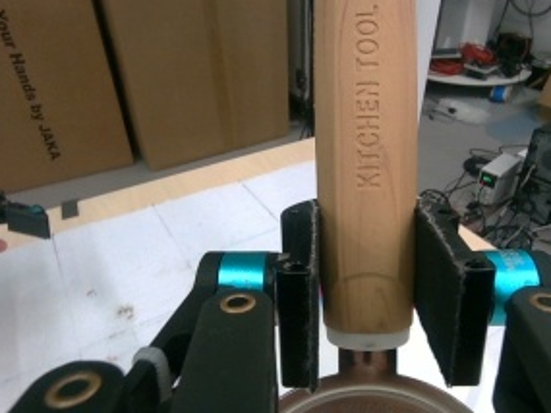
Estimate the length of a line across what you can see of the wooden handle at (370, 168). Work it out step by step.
Physical span ≈ 2.2 cm
Edges: (318, 168), (414, 168)
Span in the image = 414 − 318 = 96 px
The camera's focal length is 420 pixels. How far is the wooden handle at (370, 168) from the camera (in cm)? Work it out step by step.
Distance from the camera = focal length × physical span ÷ span in the image = 420 × 2.2 ÷ 96 = 9.6 cm
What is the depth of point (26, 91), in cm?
156.0
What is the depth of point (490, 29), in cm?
311.4
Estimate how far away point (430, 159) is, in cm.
213.0
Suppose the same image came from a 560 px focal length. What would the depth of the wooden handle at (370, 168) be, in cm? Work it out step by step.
Distance from the camera = focal length × physical span ÷ span in the image = 560 × 2.2 ÷ 96 = 12.8 cm
